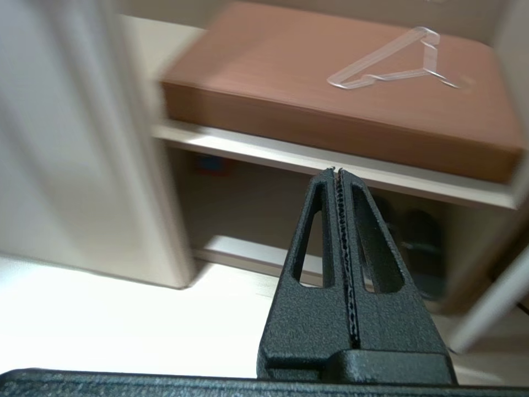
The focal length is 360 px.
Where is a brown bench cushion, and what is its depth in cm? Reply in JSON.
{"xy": [244, 83], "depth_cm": 68.3}
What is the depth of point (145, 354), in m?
0.832
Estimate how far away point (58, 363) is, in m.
0.800
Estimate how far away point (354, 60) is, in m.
0.775
